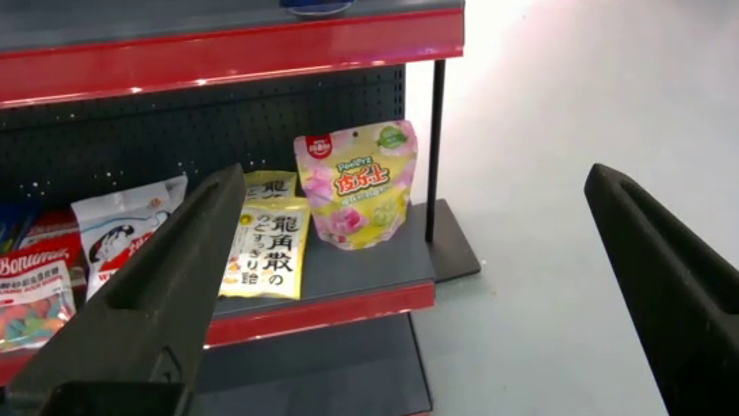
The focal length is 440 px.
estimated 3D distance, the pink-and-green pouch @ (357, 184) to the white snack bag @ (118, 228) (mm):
390
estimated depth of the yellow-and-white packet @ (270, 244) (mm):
714
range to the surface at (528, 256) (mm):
1357
